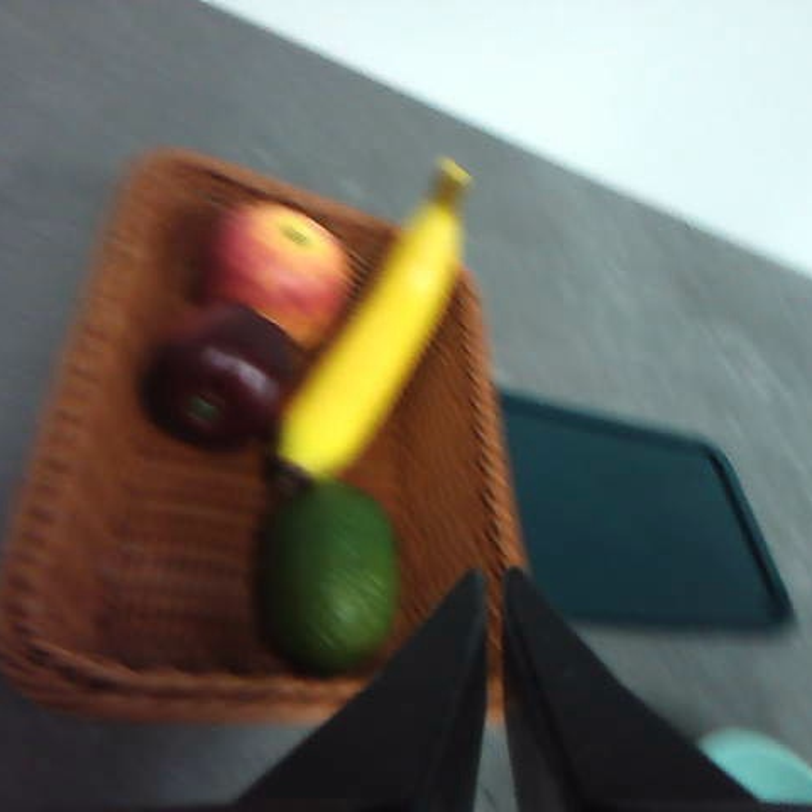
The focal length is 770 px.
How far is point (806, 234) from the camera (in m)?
0.90
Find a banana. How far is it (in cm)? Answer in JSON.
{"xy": [373, 330], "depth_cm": 39.5}
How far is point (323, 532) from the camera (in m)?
0.31
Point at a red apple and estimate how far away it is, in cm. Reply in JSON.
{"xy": [274, 268], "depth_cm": 36.4}
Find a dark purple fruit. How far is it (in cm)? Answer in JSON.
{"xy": [217, 376], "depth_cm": 32.5}
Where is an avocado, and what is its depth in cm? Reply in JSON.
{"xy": [330, 574], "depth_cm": 29.9}
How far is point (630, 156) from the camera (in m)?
0.79
